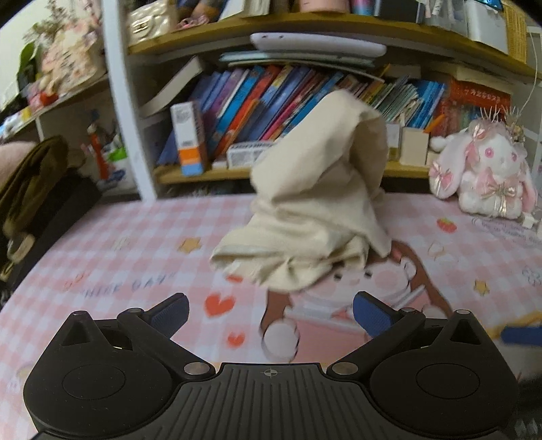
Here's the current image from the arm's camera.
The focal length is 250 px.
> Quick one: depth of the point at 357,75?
41.7 cm
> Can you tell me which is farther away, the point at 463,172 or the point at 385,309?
the point at 463,172
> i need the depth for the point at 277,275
27.5 cm
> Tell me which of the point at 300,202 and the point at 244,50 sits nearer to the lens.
the point at 300,202
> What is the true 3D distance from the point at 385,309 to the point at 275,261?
17.3 cm
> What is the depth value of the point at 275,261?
27.2 cm
